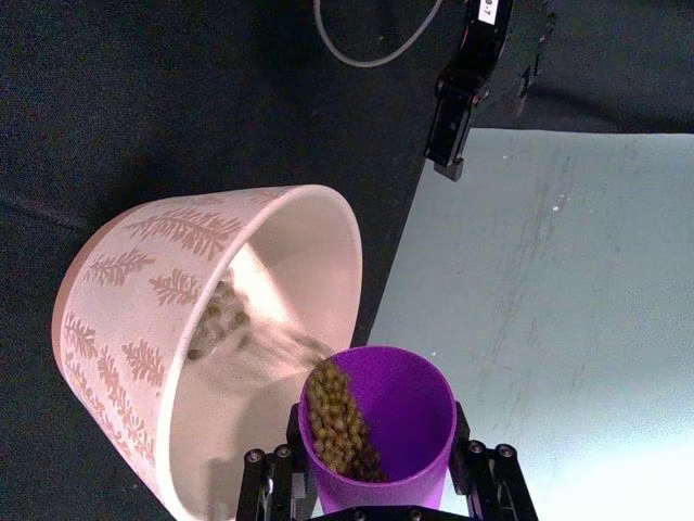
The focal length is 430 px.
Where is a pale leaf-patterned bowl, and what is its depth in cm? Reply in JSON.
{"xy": [181, 409], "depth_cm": 20.2}
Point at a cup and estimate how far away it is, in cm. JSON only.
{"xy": [403, 396], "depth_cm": 16.5}
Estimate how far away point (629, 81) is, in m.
0.69
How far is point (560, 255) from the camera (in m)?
0.76
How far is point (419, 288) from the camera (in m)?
0.82
